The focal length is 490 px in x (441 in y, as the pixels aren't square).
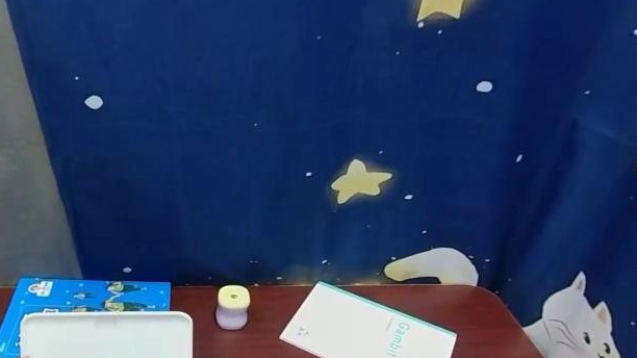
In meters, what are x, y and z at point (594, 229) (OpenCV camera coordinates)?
(0.315, 0.072, 0.660)

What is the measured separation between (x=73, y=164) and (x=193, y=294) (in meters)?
0.273

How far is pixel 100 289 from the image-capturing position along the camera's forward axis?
640mm

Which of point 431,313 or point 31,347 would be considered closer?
point 31,347

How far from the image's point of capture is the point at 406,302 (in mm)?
769

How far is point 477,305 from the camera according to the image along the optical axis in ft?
2.597

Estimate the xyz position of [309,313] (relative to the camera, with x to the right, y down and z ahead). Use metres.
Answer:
(-0.011, 0.213, 0.694)

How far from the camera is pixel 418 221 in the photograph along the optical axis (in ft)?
2.412

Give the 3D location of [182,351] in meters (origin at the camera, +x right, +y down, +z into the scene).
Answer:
(-0.159, 0.228, 0.546)

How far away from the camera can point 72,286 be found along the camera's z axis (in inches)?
24.98

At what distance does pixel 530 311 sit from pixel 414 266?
0.543 ft

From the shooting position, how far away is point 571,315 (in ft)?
2.261

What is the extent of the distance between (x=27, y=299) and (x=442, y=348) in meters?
0.574

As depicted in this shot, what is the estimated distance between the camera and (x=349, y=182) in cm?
66.0

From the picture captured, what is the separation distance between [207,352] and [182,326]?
0.089m

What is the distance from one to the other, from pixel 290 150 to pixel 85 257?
0.327 metres

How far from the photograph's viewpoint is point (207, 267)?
680 mm

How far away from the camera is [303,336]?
0.651 metres

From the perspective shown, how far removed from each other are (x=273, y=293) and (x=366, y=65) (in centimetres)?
37.4
